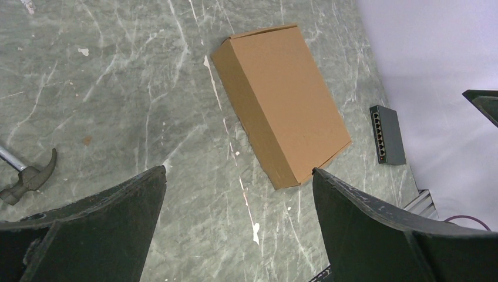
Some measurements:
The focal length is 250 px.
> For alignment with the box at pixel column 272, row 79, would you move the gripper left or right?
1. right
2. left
1. right
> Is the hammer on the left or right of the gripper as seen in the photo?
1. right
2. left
2. left
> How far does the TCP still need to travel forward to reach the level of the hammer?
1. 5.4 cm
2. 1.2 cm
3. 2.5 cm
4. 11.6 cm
1. 5.4 cm
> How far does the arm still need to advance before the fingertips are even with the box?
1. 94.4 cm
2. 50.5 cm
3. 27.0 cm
3. 27.0 cm
